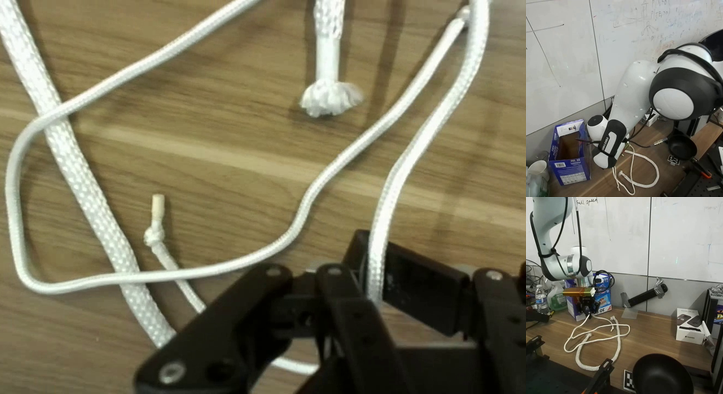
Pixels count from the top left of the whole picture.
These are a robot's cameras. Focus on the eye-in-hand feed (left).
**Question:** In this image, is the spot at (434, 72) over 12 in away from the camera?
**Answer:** nope

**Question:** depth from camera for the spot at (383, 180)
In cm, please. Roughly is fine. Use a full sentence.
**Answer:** From the lens, the spot at (383, 180) is about 22 cm away.

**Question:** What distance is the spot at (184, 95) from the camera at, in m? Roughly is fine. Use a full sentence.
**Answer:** The z-distance from the camera to the spot at (184, 95) is 0.22 m.

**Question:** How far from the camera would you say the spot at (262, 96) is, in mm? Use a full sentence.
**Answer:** The camera sees the spot at (262, 96) at a depth of 215 mm.

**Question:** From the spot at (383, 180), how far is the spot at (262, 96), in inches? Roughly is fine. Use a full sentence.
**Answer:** The spot at (262, 96) lies at a distance from the spot at (383, 180) of about 3 in.

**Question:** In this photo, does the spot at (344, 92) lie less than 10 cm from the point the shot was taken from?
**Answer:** nope

